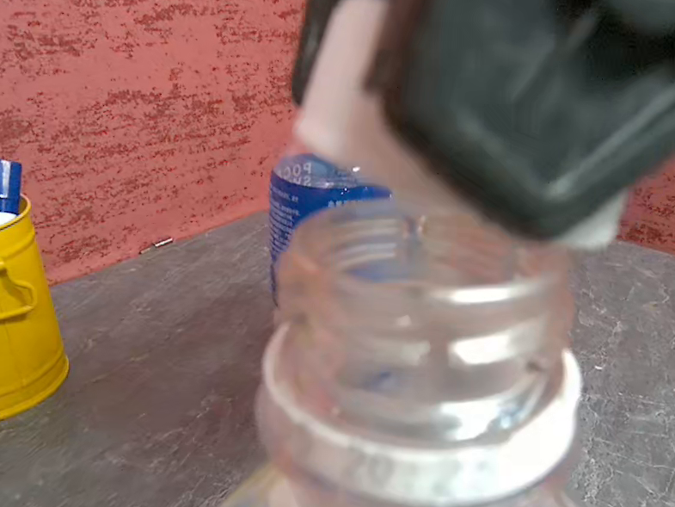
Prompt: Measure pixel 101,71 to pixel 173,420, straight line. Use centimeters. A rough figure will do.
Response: ~34 cm

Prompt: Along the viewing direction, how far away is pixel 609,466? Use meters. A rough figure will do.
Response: ~0.33 m

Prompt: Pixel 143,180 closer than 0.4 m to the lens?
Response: No

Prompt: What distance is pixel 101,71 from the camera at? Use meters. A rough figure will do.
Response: ~0.58 m

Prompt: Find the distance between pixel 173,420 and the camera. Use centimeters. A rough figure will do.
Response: ~38 cm

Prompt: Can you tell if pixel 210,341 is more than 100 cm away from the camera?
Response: No

